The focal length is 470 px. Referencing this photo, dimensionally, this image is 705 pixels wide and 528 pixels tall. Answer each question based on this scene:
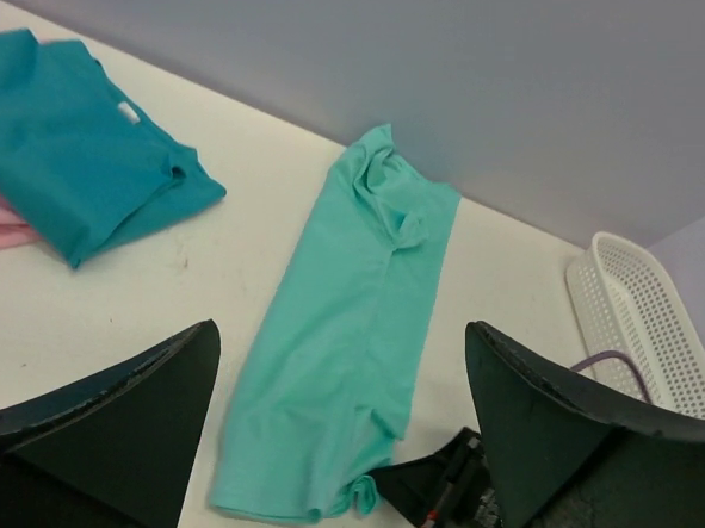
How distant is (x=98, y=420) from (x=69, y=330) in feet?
1.290

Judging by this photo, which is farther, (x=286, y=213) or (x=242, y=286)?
(x=286, y=213)

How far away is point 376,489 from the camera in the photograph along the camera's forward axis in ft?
1.518

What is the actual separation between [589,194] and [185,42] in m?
0.697

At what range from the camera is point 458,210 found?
2.637ft

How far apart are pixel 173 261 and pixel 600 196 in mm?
731

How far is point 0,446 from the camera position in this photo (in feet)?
0.192

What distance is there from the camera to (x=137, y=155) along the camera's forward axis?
488mm

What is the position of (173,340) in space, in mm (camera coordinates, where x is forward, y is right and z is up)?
(125, -48, -20)

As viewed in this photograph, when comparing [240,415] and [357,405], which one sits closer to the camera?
[240,415]

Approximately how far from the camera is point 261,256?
21.83 inches

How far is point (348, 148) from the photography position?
2.260ft

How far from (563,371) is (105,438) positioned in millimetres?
89

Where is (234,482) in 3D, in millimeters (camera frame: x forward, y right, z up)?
(416, -106, -196)

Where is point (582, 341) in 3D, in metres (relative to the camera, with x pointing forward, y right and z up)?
(0.796, 0.397, -0.134)

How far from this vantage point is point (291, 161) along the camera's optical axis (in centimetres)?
65.9

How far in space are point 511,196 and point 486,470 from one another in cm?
55.5

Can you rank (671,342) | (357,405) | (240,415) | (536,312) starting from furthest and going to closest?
(671,342) > (536,312) > (357,405) > (240,415)

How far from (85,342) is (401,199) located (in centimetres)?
46.7

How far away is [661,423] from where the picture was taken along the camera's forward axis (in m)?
0.068

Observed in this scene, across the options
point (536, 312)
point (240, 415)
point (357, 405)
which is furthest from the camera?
point (536, 312)

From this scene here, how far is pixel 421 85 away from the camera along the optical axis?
25.44 inches

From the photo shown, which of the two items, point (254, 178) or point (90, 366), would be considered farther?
point (254, 178)
